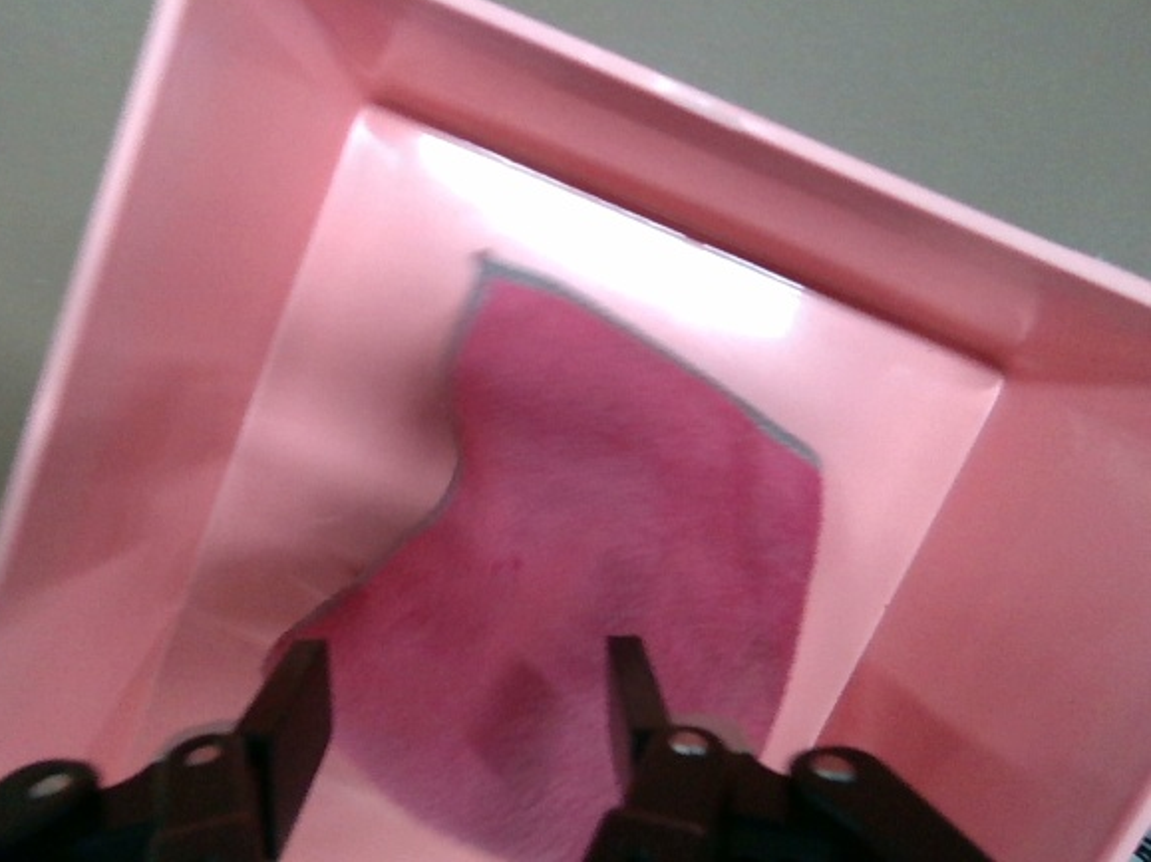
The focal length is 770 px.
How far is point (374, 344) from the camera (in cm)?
24.1
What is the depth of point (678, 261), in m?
0.238
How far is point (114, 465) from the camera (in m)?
0.186
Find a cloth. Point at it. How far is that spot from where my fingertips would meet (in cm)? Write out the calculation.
Where the fingertips would meet: at (468, 668), depth ≈ 16.4 cm
Cloth: at (655, 505), depth ≈ 24.5 cm
Ahead = object depth − fingertip depth = 24.5 − 16.4 = 8.1 cm
Right of the fingertips ≈ 5.4 cm
Down from the fingertips ≈ -2.3 cm
Distance = √(ahead² + right² + down²) = √(8.1² + 5.4² + (-2.3)²) = 10.0 cm
